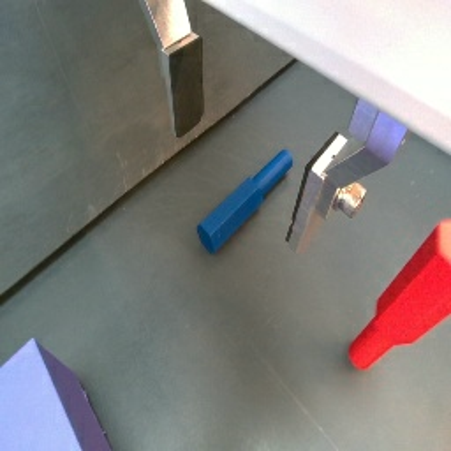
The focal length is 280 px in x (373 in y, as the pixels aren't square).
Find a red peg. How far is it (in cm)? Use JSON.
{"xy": [418, 298], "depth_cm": 11.9}
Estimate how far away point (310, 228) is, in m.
0.129
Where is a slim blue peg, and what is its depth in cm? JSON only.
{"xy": [247, 199], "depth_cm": 22.1}
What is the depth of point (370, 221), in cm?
23.6
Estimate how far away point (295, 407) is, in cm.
17.1
